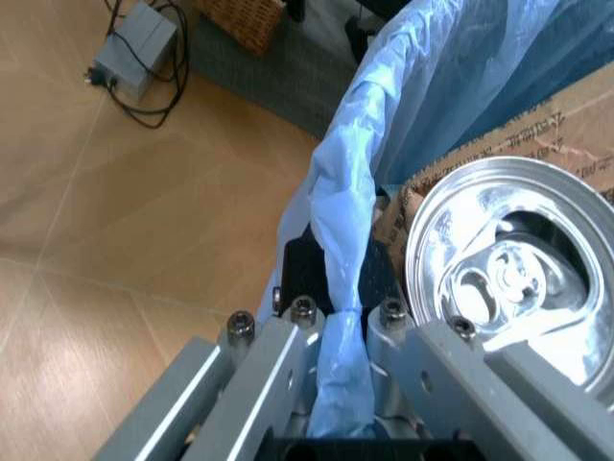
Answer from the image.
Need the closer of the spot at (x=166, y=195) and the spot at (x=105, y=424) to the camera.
The spot at (x=105, y=424).
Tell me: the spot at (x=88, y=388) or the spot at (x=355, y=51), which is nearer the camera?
The spot at (x=88, y=388).
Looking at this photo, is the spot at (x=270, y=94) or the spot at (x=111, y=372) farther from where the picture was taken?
The spot at (x=270, y=94).
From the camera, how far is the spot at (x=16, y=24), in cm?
85.5 cm.
